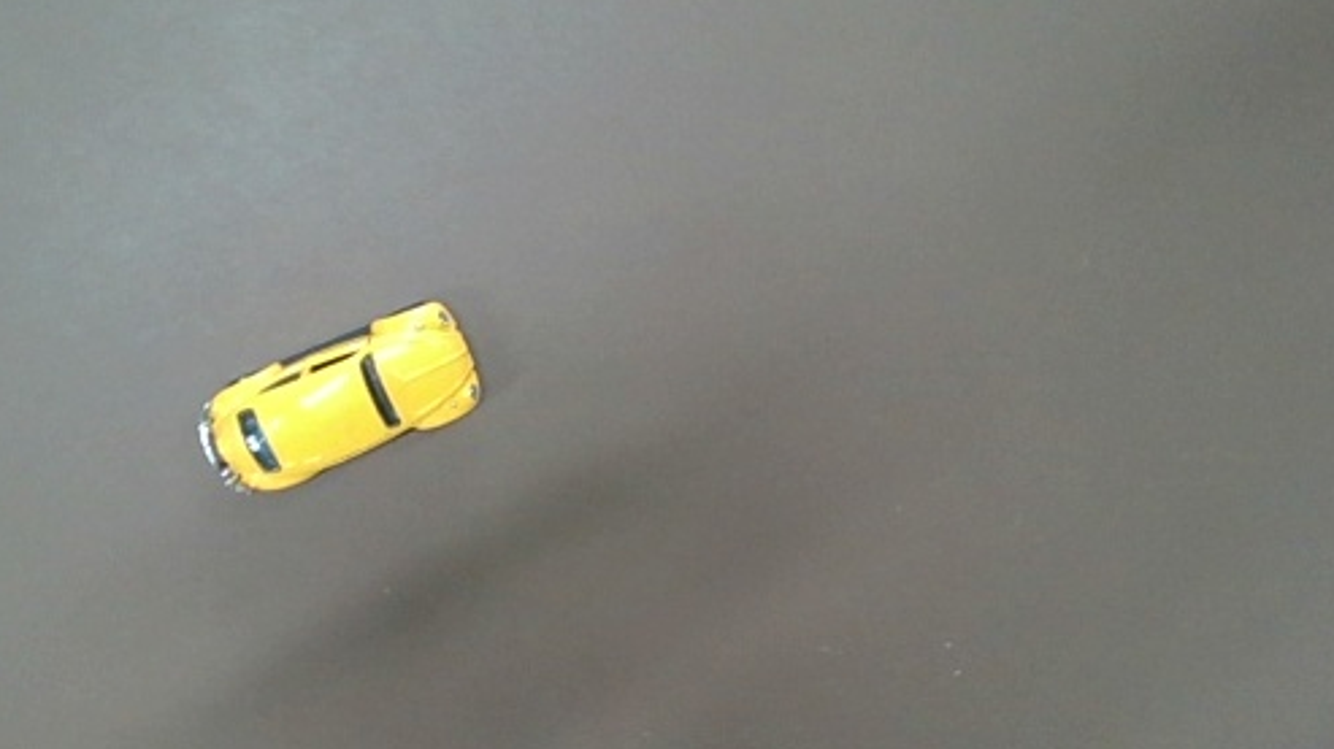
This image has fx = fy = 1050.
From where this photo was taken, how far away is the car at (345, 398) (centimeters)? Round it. 39 centimeters.
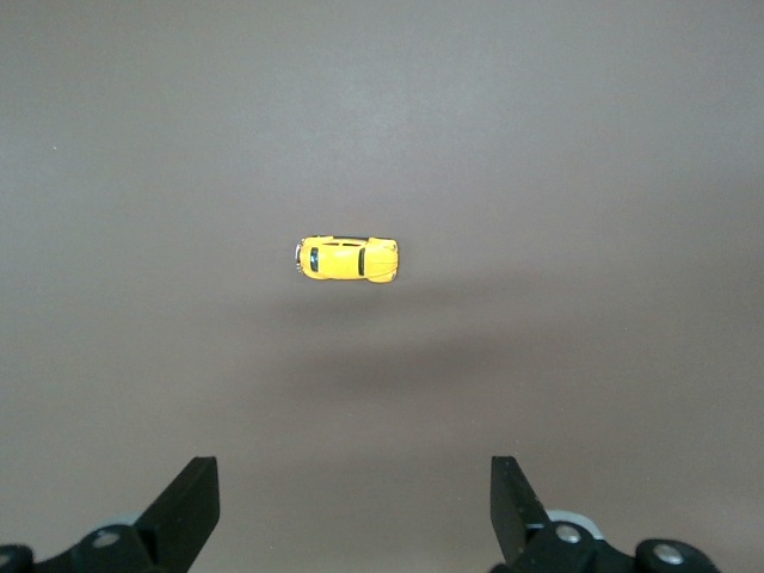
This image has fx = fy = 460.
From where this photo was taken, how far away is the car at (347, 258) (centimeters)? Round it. 48 centimeters.
